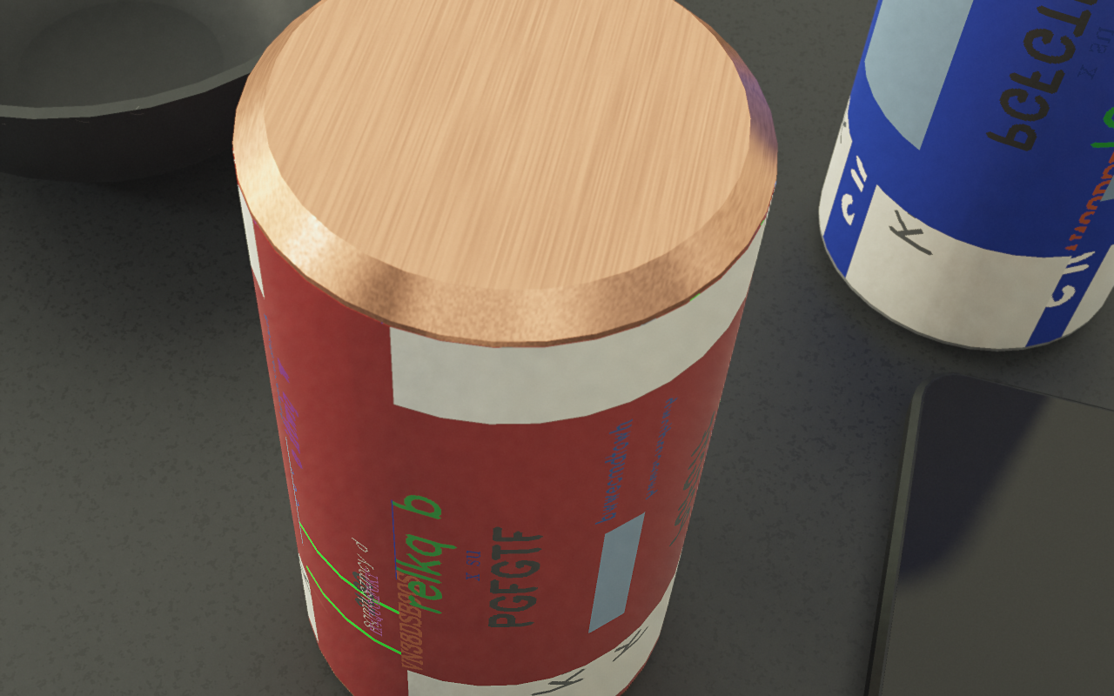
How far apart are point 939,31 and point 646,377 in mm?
120

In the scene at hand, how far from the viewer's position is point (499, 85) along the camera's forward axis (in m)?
0.18

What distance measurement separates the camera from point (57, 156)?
286 mm

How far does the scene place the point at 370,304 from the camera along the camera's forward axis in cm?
16.1

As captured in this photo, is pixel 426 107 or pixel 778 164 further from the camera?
pixel 778 164

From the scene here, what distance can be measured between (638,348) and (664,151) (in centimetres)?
2.4

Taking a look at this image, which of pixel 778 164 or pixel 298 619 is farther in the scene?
pixel 778 164

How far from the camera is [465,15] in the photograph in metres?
0.18

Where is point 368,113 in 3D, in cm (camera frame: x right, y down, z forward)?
(-2.2, -2.8, 17.3)

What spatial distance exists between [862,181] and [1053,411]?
60 millimetres

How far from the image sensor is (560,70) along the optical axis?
180 millimetres

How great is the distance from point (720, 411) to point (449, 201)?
0.14 metres

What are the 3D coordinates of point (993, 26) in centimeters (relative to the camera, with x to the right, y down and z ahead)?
(7.4, -5.5, 25.0)

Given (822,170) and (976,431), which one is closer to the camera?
(976,431)

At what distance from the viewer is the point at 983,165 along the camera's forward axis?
0.887 ft

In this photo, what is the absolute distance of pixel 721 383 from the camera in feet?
0.65

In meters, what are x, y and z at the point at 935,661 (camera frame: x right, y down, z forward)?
(0.067, 0.055, 0.260)

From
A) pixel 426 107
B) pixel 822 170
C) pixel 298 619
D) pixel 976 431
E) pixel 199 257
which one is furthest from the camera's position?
pixel 822 170

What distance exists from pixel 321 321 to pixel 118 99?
0.635ft

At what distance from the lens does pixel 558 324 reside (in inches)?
6.29

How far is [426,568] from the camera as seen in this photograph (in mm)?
202

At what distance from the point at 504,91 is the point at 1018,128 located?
0.12m

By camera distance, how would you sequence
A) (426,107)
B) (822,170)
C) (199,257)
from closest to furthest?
1. (426,107)
2. (199,257)
3. (822,170)
